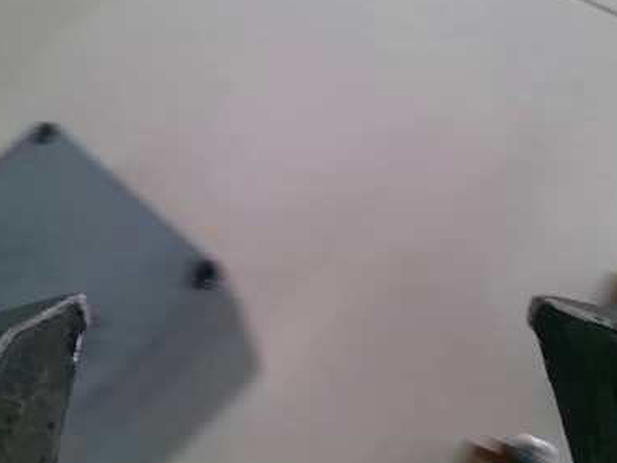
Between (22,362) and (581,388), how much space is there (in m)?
0.071

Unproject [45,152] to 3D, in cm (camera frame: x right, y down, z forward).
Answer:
(-6.9, -2.1, 16.5)

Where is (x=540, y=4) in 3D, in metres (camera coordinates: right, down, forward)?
(0.094, -0.092, 0.271)

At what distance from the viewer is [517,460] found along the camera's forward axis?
0.520 feet

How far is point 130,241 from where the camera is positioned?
0.482 feet

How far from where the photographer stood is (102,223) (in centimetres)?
15.1

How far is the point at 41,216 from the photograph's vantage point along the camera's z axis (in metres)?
0.152

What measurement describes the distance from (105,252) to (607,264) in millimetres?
145

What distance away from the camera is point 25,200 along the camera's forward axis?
155mm

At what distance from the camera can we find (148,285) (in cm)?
14.0

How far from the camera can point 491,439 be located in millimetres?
169

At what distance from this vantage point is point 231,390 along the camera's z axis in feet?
0.604

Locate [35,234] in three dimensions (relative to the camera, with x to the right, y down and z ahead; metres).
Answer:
(-0.065, 0.001, 0.149)

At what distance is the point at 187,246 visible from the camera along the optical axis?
0.476 ft
